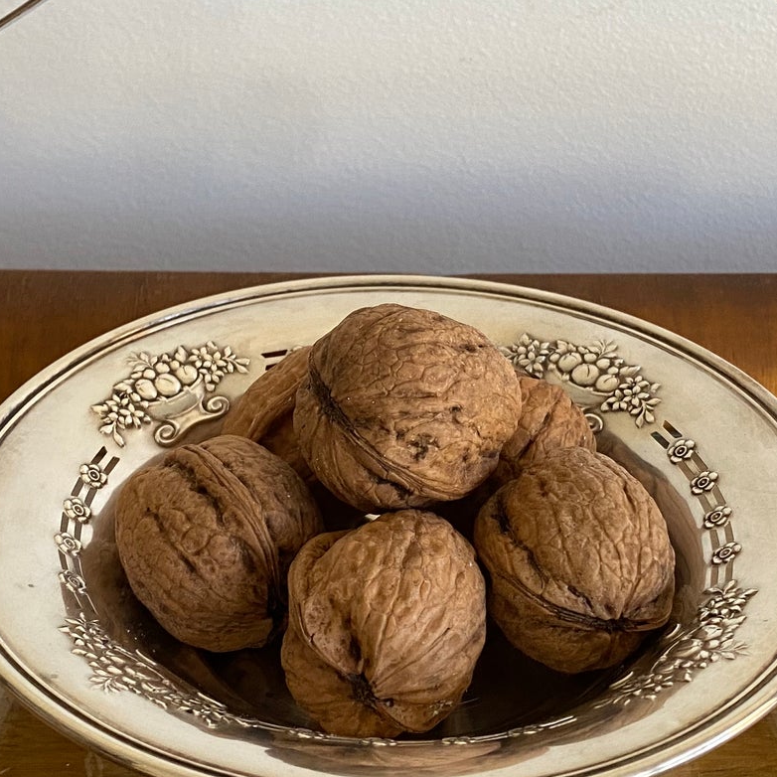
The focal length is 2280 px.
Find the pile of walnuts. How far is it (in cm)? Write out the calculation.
Position in the image: (398, 540)
Edges: (116, 516), (666, 532)
Size in the image = sqrt((666 - 116)^2 + (532 - 516)^2) = 550 px
Real size ≈ 9.4 cm
Distance from the camera = focal length * real size / size in the image = 2280 * 9.4 / 550 = 39.0 cm
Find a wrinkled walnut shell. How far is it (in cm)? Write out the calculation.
Position in the image: (384, 626)
Edges: (339, 734), (429, 516)
Size in the image = sqrt((429 - 339)^2 + (734 - 516)^2) = 236 px
Real size ≈ 3.9 cm
Distance from the camera = focal length * real size / size in the image = 2280 * 3.9 / 236 = 37.7 cm
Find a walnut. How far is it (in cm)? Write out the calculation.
Position in the image: (404, 407)
Edges: (294, 425), (519, 388)
Size in the image = sqrt((519 - 294)^2 + (425 - 388)^2) = 228 px
Real size ≈ 4.0 cm
Distance from the camera = focal length * real size / size in the image = 2280 * 4.0 / 228 = 40.0 cm
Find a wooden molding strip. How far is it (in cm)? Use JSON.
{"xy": [35, 322], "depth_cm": 48.9}
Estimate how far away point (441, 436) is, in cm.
39.4
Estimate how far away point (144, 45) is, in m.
0.534
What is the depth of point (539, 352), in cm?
44.3
